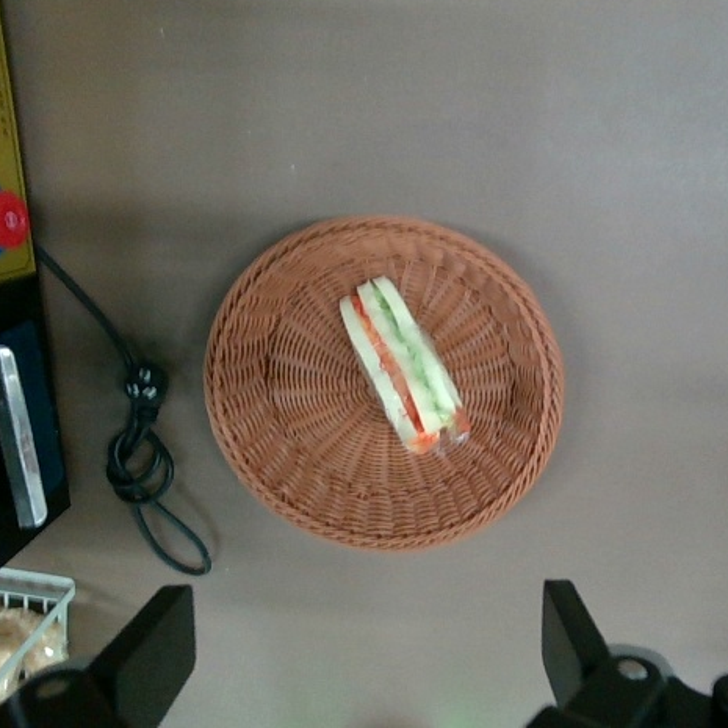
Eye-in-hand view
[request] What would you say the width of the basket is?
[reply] About 29.5 centimeters across.
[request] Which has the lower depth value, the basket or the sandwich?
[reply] That's the sandwich.
